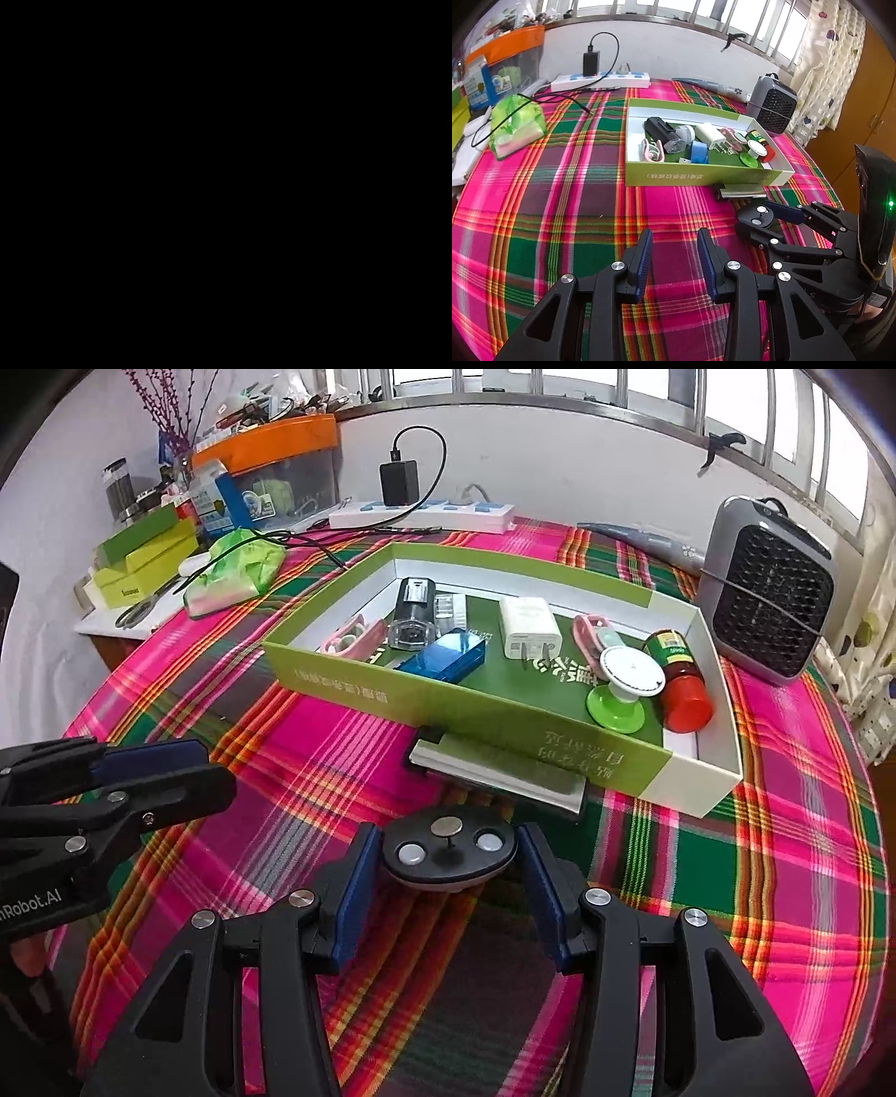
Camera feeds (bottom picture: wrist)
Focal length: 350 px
- The black disc at pixel (x=448, y=851) — how wide is it in reality?
a. 20 mm b. 94 mm c. 44 mm
- c
- Which lies at the greater depth: the green box at pixel (x=348, y=684) or the black disc at pixel (x=448, y=851)?
a. the black disc b. the green box
- b
